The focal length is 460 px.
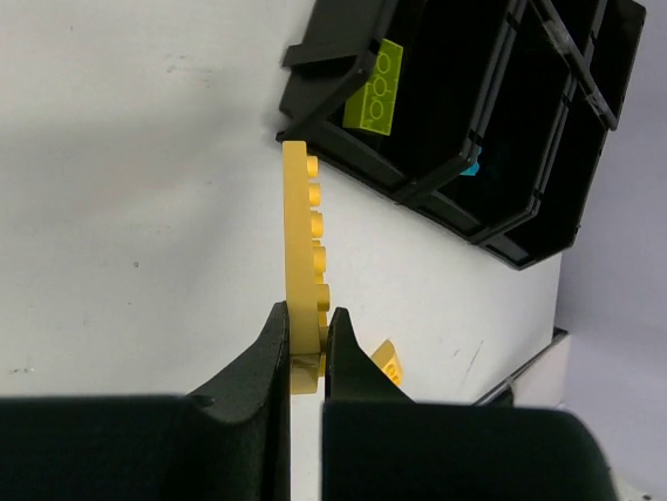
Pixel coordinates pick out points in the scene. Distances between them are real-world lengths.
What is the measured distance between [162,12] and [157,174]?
0.085 m

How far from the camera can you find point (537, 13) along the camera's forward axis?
35.3 centimetres

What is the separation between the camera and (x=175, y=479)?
0.034m

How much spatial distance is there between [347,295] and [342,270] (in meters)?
0.023

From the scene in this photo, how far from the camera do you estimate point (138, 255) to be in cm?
25.8

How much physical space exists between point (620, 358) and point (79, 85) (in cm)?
76.5

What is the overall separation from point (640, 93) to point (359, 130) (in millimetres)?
460

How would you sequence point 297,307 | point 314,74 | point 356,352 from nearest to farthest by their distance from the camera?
point 356,352
point 297,307
point 314,74

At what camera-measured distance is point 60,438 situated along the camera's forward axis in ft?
0.107

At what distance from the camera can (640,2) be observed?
55.5cm

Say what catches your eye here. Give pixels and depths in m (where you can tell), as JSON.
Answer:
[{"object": "yellow brick", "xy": [299, 244], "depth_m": 0.143}, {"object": "tray", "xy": [511, 80]}]

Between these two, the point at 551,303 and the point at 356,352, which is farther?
the point at 551,303

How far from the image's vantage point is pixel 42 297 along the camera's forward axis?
228 millimetres

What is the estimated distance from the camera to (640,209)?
0.612 metres

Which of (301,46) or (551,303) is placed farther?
(551,303)

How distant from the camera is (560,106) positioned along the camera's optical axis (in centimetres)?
40.8

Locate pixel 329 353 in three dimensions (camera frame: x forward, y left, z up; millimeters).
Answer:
(103, 1, -23)

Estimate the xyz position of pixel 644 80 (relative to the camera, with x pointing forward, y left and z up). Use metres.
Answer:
(0.572, -0.389, 0.213)
